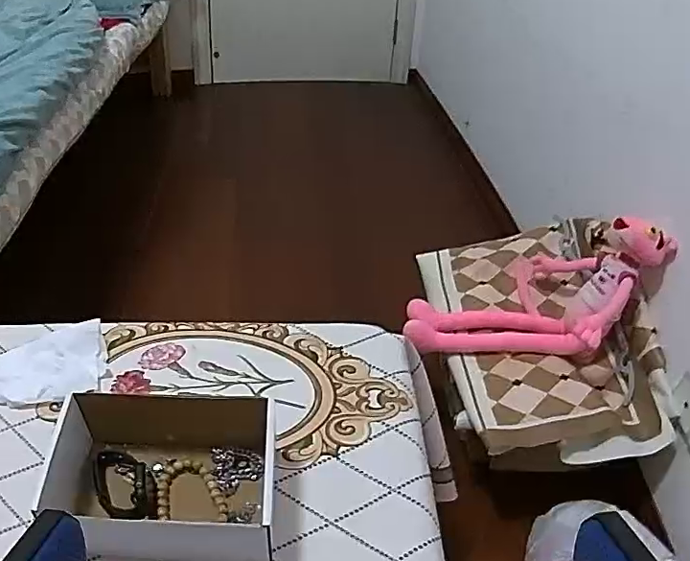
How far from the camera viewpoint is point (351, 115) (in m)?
2.286

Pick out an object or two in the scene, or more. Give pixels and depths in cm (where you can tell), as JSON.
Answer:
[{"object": "white cloth", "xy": [48, 360], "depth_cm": 57.2}, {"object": "black bracelet", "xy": [120, 484]}, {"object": "beige bead bracelet", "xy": [190, 487]}, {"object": "open cardboard box", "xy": [161, 540], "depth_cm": 39.4}]

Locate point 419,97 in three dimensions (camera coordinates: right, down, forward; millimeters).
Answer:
(321, -795, 2467)

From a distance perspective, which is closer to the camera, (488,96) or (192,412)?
(192,412)

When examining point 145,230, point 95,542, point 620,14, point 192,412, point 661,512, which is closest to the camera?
point 95,542

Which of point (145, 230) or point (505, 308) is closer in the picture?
point (505, 308)

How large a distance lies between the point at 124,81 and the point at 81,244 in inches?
47.71

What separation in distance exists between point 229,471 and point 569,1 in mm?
1202

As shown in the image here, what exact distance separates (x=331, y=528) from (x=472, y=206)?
145.9 cm

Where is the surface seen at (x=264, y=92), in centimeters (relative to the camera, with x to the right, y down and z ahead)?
(-34.0, -81.2, 244.3)

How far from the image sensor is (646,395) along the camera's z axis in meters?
0.879

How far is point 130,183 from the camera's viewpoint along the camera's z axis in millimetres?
1783

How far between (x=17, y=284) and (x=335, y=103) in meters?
1.479

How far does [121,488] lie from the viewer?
0.468 metres

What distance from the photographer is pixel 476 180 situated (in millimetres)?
1839

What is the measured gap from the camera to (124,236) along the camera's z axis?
155.3 centimetres

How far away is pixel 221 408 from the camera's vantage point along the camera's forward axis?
48.0 centimetres

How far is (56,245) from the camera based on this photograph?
150.9 cm
